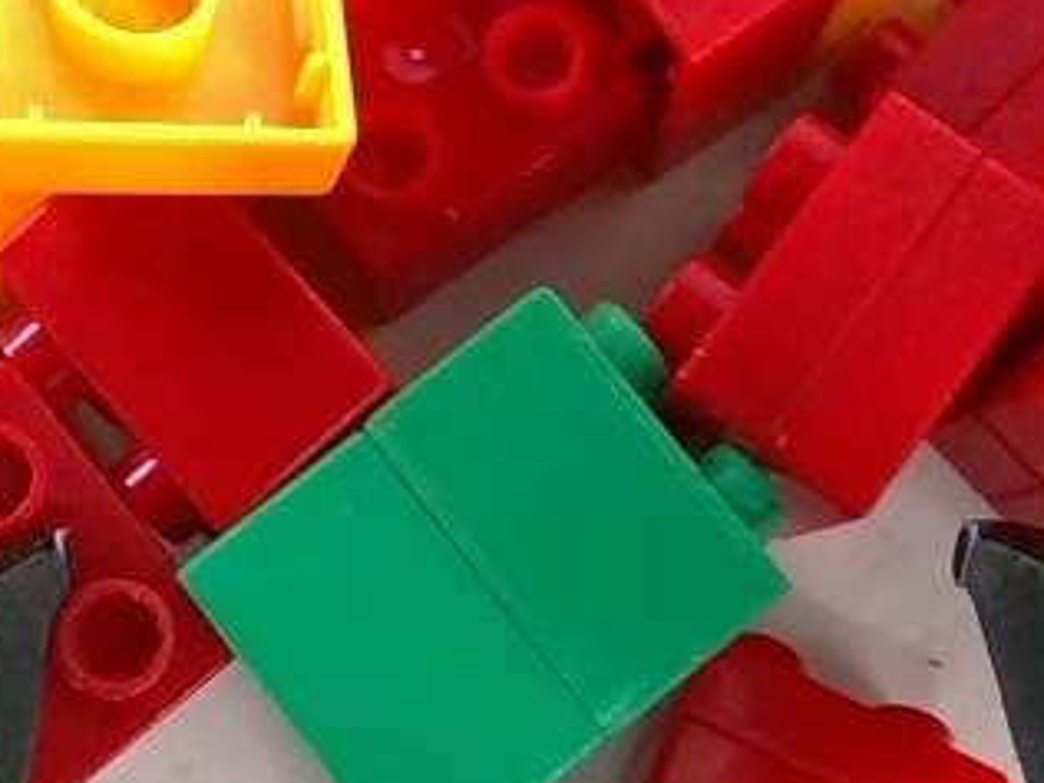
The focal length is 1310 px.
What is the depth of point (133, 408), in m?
0.106
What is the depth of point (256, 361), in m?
0.105
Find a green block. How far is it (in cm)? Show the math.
Position in the image: (341, 596)
Endpoints: (298, 728), (484, 585)
Apparent span = √((484 - 298)² + (728 - 585)²) = 235 px
Real span ≈ 1.8 cm
Depth = focal length × real span / apparent span = 1310 × 1.8 / 235 = 10.0 cm
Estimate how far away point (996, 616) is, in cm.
9.2
